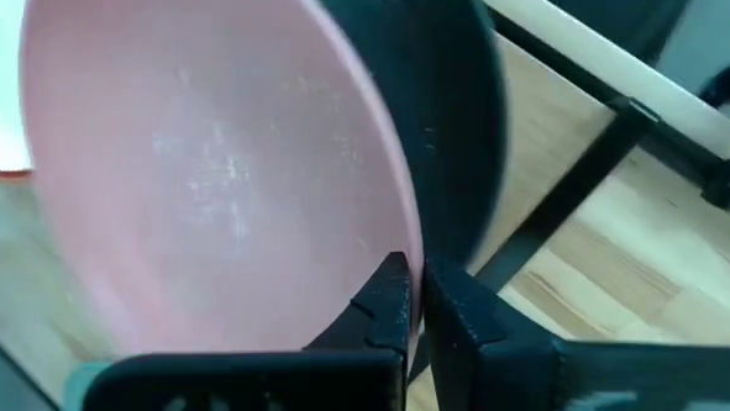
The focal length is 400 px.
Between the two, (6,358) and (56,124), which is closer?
(56,124)

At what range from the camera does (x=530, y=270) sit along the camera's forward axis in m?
0.319

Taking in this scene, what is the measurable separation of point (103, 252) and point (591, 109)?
30.5 centimetres

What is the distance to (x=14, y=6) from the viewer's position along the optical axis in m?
0.257

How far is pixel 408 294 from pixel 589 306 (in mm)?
289

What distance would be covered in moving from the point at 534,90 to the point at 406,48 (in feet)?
0.324

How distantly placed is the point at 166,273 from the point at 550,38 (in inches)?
11.16

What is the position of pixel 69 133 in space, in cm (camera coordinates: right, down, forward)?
(-11.1, -2.7, 15.2)

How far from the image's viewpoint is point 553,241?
1.010 ft

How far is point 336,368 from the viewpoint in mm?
35

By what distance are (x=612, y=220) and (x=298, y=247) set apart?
25.7cm

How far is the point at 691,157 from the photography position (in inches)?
10.12

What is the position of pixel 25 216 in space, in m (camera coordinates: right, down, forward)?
(-0.460, 0.015, 0.553)

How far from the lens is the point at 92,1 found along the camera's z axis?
0.127m

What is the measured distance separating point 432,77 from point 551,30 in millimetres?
90

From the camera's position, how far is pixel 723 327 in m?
0.276

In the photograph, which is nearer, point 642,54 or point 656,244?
point 656,244

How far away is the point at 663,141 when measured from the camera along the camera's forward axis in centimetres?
26.2

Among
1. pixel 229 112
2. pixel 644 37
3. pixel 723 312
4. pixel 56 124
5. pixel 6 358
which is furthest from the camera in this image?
pixel 6 358

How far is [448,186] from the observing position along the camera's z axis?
0.969 ft

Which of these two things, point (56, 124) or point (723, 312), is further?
point (723, 312)

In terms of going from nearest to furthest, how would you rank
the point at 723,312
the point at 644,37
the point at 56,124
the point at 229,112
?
the point at 229,112, the point at 56,124, the point at 723,312, the point at 644,37

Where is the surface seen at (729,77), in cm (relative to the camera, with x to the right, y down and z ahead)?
(28.7, -10.1, 30.2)
